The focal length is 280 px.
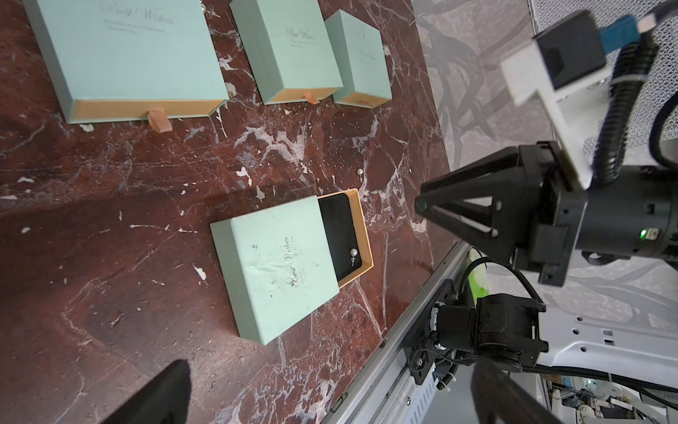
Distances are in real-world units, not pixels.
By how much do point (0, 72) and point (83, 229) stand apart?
8.8 centimetres

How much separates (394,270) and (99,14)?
1.283ft

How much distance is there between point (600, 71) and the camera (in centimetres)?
16.0

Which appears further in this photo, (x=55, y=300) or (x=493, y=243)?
(x=493, y=243)

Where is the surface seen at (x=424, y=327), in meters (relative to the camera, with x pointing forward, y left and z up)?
(0.445, -0.133, -0.169)

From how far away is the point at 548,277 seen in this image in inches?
7.45

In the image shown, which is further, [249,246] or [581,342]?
[581,342]

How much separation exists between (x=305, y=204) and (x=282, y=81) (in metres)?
0.106

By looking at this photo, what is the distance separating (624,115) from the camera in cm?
16.1

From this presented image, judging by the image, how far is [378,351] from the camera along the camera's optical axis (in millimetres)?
367

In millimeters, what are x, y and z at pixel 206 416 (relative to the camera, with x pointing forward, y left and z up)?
(200, 96, -139)

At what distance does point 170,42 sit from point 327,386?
0.312m

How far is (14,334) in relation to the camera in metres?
0.138

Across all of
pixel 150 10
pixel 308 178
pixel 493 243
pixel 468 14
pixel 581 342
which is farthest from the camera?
pixel 468 14

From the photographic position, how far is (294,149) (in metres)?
0.303

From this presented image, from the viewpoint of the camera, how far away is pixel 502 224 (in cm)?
20.7

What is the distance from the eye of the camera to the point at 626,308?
0.585 metres

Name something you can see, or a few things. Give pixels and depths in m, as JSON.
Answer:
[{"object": "box", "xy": [347, 234], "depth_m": 0.325}]
